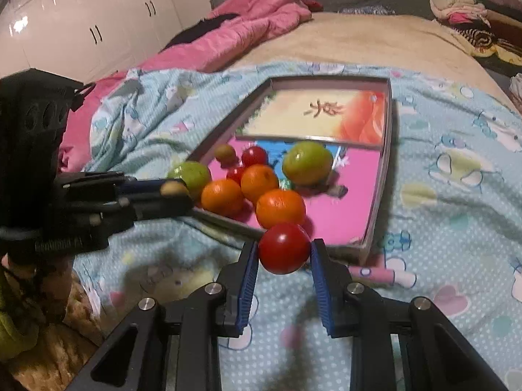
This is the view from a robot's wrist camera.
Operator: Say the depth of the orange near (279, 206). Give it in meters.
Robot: Around 0.170 meters.
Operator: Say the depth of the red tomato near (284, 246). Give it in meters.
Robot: Around 0.111 meters.
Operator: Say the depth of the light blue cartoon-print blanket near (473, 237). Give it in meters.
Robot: Around 0.145 meters.
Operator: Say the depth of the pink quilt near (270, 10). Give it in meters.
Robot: Around 1.142 meters.
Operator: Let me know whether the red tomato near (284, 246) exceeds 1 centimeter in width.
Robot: Yes.
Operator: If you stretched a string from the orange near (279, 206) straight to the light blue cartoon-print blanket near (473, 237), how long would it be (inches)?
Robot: Around 7.0 inches.
